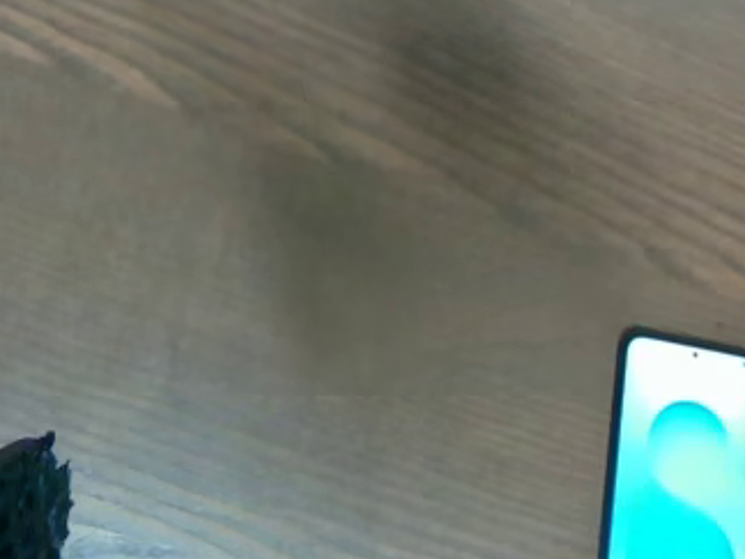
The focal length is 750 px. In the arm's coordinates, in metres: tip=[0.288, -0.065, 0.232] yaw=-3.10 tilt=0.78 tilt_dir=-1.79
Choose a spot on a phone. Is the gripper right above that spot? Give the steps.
Phone: pixel (677, 555)
Spot straight below the gripper: (284, 457)
Gap right in the image ~ 0.179 m
Gap up in the image ~ -0.042 m
Image right, in the arm's axes = (cos(yaw), sin(yaw)) = (cos(-3.10), sin(-3.10)) = (-0.999, -0.042)
Image up, in the arm's axes = (-sin(yaw), cos(yaw)) = (0.042, -0.999)
Move = gap right * image right + gap up * image up = 0.179 * (-0.999, -0.042) + (-0.042) * (0.042, -0.999) = (-0.181, 0.034) m
New position = tip + move = (0.288, -0.065) + (-0.181, 0.034) = (0.107, -0.031) m
Distance to move = sqrt((-0.181)**2 + 0.034**2) = 0.184 m
Lined up (within 0.02 m)? 0.184 >= 0.02, so no
